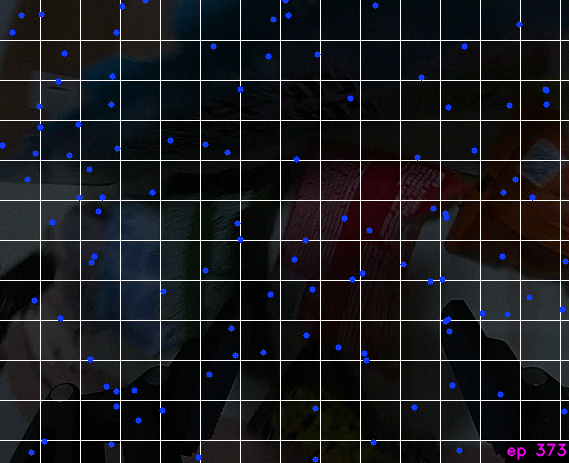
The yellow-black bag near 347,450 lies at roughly 6.4 inches from the camera.
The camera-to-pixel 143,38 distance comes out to 8.4 inches.
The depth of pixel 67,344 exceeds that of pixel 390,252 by 6.2 inches.
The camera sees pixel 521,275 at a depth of 4.9 inches.
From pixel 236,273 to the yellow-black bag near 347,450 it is 4.4 inches.
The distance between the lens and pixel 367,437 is 6.2 inches.
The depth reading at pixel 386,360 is 5.8 inches.
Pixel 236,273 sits 6.3 inches from the camera.
